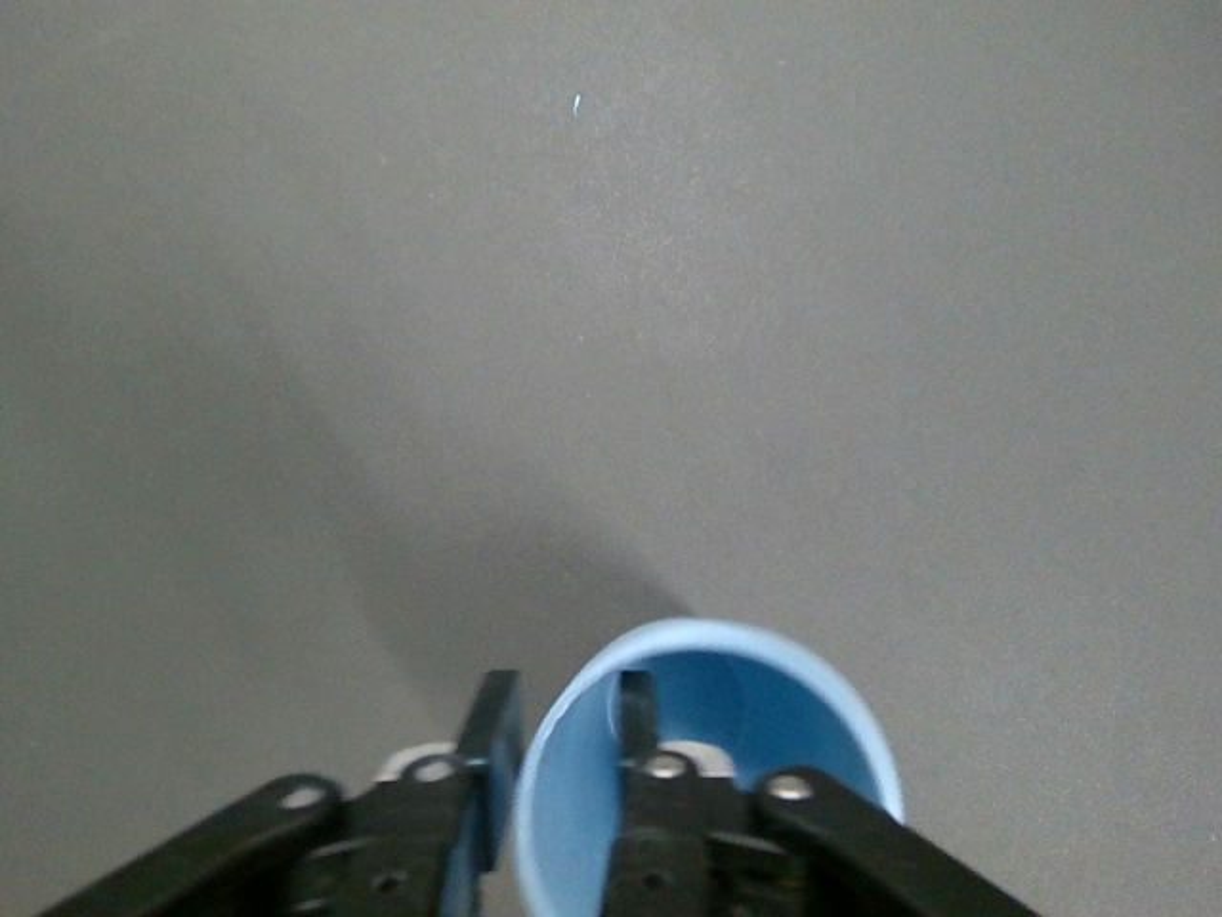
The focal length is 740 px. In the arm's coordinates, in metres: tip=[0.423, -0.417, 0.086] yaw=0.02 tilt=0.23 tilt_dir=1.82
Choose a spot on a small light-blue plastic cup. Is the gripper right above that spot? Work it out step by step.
Small light-blue plastic cup: pixel (739, 688)
Spot straight below the gripper: (574, 738)
Gap right in the picture ≈ 0.044 m
Gap up in the picture ≈ 0.003 m
Picture right, in the arm's axes = (cos(yaw), sin(yaw)) = (cos(0.02), sin(0.02)) = (1.000, 0.020)
Picture up, in the arm's axes = (-sin(yaw), cos(yaw)) = (-0.020, 1.000)
Move = gap right × picture right + gap up × picture up = 0.044 × (1.000, 0.020) + 0.003 × (-0.020, 1.000) = (0.044, 0.004) m
New position = tip + move = (0.423, -0.417) + (0.044, 0.004) = (0.467, -0.413) m
Length of the move = √(0.044² + 0.004²) = 0.044 m
Lined up (within 0.02 m)? 0.044 ≥ 0.02, so no
